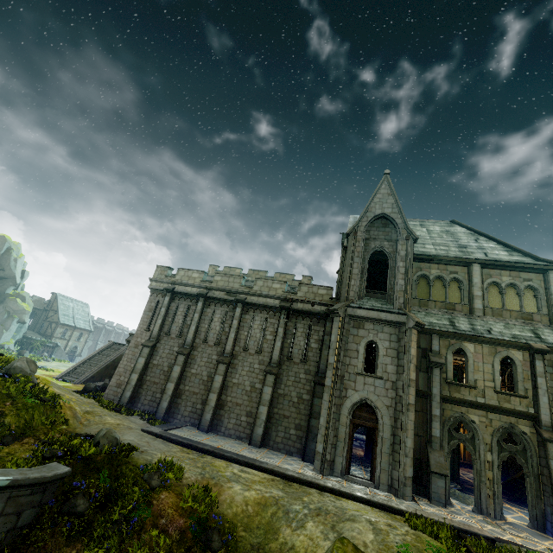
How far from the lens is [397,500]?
12.5 m

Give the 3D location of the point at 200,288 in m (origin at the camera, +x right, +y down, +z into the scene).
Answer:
(-5.98, 0.92, 21.86)

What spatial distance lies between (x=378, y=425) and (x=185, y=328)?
14514 mm

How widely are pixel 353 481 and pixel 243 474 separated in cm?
578

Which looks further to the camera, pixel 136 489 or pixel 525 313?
pixel 525 313

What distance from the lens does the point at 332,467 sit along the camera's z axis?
14.0 metres

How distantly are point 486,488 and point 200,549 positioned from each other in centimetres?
1354

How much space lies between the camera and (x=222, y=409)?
59.3ft

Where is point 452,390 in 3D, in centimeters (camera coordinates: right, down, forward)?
(961, 621, 1511)

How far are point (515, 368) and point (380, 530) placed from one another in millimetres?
11839

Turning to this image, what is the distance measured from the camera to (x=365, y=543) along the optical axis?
8.17 meters

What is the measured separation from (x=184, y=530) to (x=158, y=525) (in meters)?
0.81

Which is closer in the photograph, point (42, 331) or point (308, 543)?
point (308, 543)

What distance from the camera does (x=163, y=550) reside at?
8.12 metres

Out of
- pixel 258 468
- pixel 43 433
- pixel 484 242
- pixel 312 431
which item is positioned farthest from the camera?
pixel 484 242

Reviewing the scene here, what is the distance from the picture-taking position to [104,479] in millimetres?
9273

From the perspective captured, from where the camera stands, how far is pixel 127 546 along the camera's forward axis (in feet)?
26.0

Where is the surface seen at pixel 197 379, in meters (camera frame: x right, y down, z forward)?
(-5.51, 7.19, 19.27)

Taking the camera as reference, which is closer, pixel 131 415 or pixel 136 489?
pixel 136 489

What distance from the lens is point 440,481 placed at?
13195 mm

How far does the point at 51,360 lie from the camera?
140ft

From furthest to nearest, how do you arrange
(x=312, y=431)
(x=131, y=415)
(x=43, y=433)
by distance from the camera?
(x=131, y=415), (x=312, y=431), (x=43, y=433)

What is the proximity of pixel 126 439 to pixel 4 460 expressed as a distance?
4.73 metres
